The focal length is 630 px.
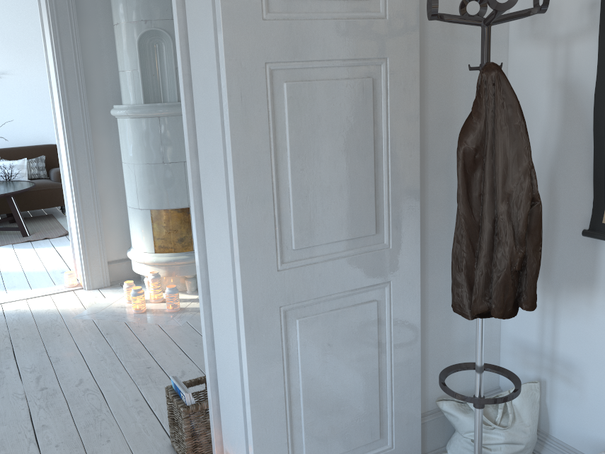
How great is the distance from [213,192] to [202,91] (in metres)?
0.31

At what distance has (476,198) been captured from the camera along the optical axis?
1.81m

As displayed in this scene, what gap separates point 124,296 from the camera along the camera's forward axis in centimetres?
432

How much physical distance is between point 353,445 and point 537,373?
782 mm

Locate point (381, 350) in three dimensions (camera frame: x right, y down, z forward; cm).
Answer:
(27, 42, 214)

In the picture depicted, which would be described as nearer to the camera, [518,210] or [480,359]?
[518,210]

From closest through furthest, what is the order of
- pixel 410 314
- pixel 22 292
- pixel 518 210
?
1. pixel 518 210
2. pixel 410 314
3. pixel 22 292

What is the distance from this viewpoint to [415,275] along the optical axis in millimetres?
2150

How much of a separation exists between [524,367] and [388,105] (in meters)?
1.19

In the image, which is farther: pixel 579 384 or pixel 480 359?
pixel 579 384

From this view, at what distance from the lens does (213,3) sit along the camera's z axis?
5.69 ft

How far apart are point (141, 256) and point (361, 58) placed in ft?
9.65

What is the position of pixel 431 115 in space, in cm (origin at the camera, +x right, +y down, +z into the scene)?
(44, -38, 217)

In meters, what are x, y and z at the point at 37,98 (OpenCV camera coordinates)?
(-3.39, -1.64, 7.92)

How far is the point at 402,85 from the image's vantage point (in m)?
1.99

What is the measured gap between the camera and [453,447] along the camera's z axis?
2372mm

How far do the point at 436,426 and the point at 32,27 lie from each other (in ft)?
24.2

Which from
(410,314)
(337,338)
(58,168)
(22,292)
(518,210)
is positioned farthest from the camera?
(58,168)

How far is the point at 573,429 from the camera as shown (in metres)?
2.29

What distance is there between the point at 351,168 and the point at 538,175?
754 mm

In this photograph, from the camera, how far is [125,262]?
4.79 m

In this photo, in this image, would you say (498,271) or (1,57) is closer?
(498,271)

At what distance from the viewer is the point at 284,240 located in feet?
6.17
